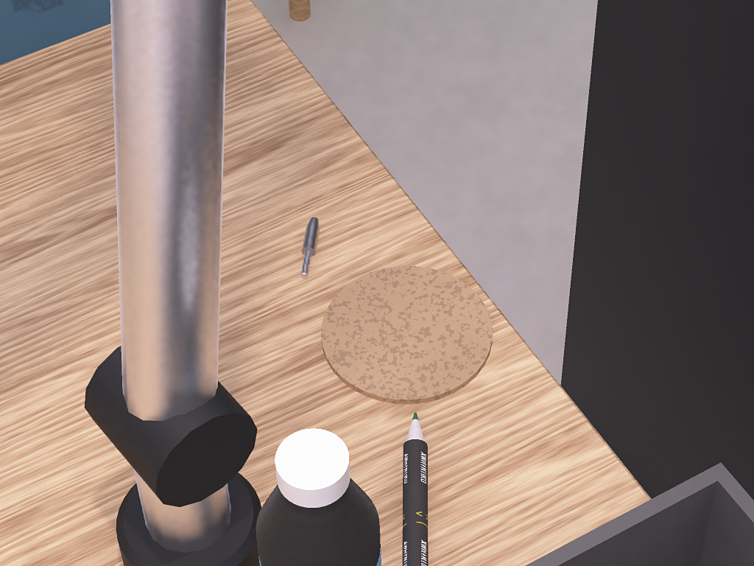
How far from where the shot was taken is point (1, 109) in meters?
1.092

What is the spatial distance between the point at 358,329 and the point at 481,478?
115 mm

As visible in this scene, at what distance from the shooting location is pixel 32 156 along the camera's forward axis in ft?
3.495

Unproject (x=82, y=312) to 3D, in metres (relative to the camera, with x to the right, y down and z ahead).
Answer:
(-0.163, 0.016, 0.986)

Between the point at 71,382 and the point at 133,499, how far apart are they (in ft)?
0.376

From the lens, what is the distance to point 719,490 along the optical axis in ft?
2.506

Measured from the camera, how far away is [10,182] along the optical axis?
3.451ft

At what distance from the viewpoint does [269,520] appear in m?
0.741

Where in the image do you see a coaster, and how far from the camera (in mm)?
(406,334), 966 mm

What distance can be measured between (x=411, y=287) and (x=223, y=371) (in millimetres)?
115

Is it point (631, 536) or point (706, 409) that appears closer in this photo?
point (631, 536)

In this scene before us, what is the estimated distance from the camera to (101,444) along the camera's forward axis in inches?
36.51

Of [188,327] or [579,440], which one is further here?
[579,440]

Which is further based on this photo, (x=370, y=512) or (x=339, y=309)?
(x=339, y=309)

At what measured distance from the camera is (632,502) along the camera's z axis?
0.897 metres

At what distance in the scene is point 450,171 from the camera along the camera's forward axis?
2.106 meters

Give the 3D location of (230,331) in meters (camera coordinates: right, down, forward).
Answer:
(-0.080, 0.026, 0.975)

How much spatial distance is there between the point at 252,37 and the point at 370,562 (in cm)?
47.5
